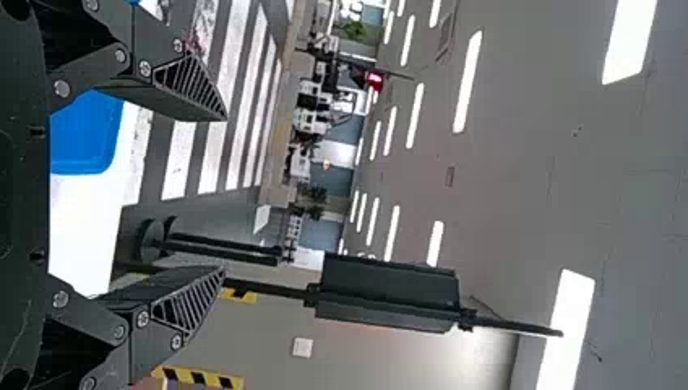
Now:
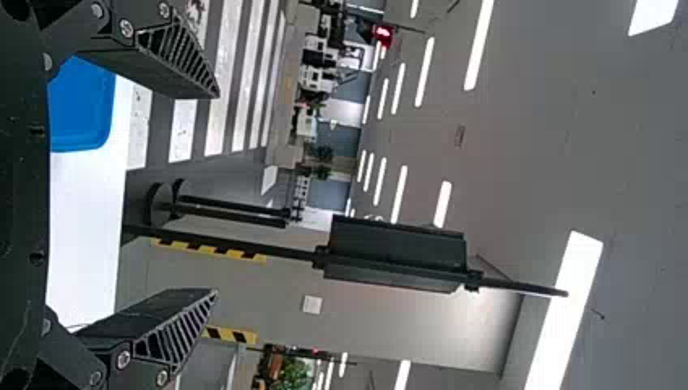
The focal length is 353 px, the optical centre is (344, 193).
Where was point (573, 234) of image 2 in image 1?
[565, 272]
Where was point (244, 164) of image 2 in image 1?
[237, 203]
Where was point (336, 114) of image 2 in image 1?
[330, 155]
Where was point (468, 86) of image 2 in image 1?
[457, 129]
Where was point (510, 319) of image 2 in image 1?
[507, 362]
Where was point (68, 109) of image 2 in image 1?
[76, 137]
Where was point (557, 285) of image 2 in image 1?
[552, 324]
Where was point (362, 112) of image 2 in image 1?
[355, 154]
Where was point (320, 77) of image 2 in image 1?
[314, 119]
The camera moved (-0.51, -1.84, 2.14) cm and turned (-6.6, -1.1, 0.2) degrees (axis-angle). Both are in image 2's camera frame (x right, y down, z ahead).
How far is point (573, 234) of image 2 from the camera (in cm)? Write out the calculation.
Match in image 1: (565, 272)
Lens distortion: small
Corrected for the turn = (565, 272) rotated by (6.6, 1.1, -0.2) degrees = (570, 230)
Disparity in y = 230 - 234 = -4 px, too small to triangulate
Estimated depth ≈ 219.3 cm
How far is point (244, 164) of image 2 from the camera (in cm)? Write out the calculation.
Match in image 1: (237, 203)
Lens distortion: small
Corrected for the turn = (237, 203) rotated by (6.6, 1.1, -0.2) degrees = (244, 163)
Disparity in y = 163 - 164 = -1 px, too small to triangulate
Estimated depth ≈ 475.6 cm
